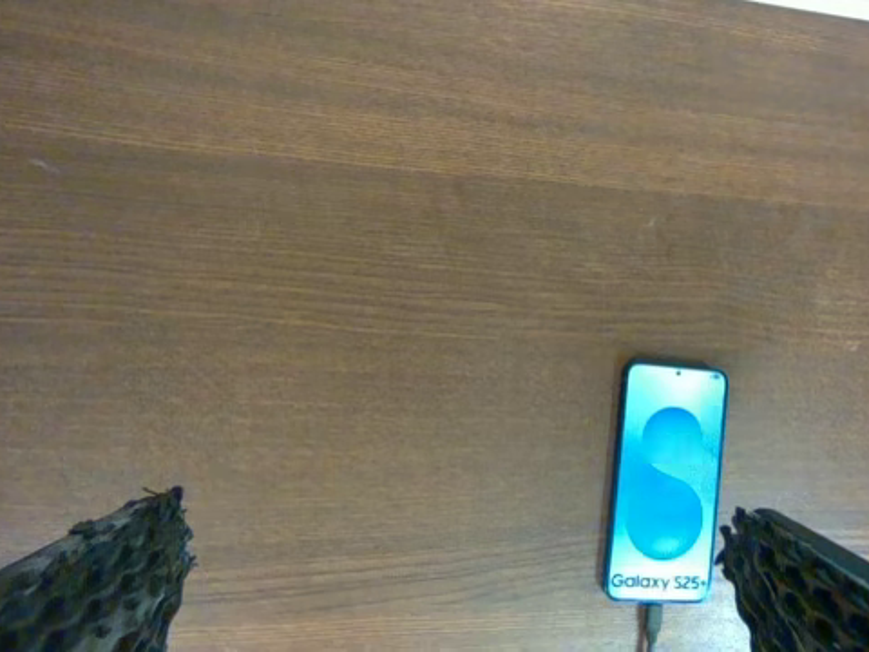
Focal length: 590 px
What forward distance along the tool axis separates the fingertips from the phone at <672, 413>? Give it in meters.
0.260 m
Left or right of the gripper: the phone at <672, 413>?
right
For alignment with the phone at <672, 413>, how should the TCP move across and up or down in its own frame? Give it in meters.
right by 0.137 m, then down by 0.154 m
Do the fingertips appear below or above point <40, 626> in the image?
above
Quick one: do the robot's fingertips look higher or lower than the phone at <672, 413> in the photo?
lower
